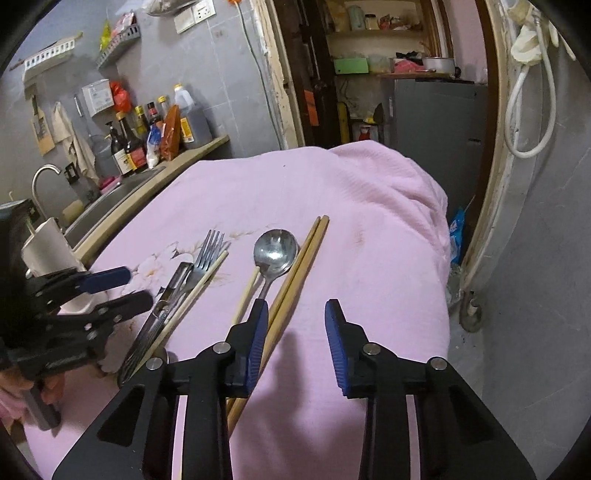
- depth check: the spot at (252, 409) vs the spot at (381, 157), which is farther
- The spot at (381, 157)
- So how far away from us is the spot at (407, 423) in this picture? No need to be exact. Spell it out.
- Four centimetres
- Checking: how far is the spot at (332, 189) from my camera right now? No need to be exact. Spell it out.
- Twenty-seven centimetres
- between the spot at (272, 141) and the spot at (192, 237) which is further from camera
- The spot at (272, 141)
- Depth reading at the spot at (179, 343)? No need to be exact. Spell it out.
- Sixteen centimetres
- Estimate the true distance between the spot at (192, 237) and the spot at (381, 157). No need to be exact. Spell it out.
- Twenty-seven centimetres
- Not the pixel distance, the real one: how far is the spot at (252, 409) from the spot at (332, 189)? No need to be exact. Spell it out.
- Twenty-five centimetres
